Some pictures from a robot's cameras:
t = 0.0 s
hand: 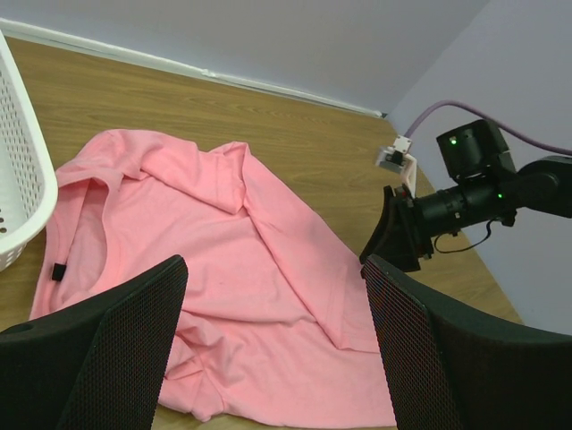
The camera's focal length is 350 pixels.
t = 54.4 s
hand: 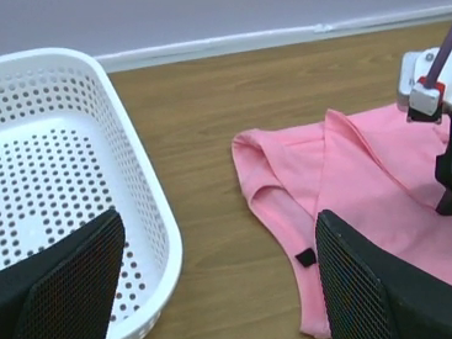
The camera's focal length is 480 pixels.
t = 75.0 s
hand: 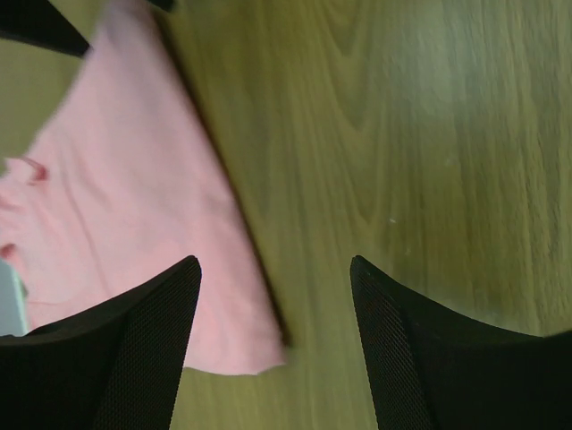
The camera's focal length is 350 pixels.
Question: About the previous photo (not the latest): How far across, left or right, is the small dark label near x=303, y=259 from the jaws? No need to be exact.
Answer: Right by 3 in

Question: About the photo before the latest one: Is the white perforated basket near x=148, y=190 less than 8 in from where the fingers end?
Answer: No

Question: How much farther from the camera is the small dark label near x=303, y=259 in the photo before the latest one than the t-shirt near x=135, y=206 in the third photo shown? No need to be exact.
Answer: 7 in

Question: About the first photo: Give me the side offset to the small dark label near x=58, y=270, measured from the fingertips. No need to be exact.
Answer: Left by 8 in

